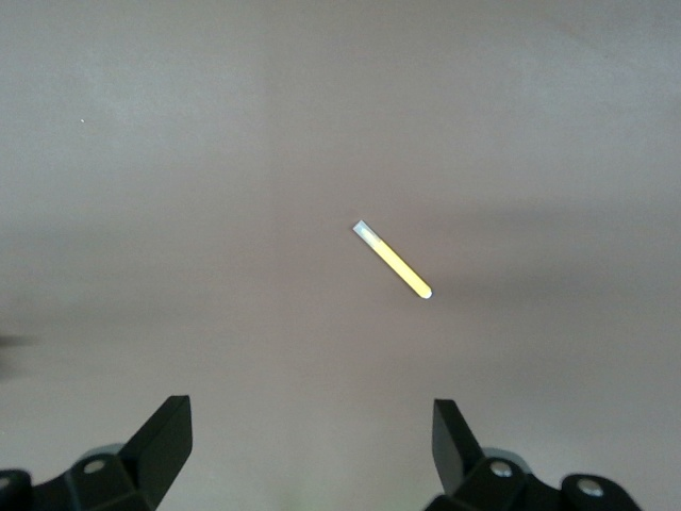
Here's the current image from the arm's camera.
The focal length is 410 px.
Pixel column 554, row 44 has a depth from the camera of 0.455 m.
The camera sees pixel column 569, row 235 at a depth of 0.516 m.
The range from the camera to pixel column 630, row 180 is 0.497 m.
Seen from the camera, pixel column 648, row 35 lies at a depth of 0.453 m.
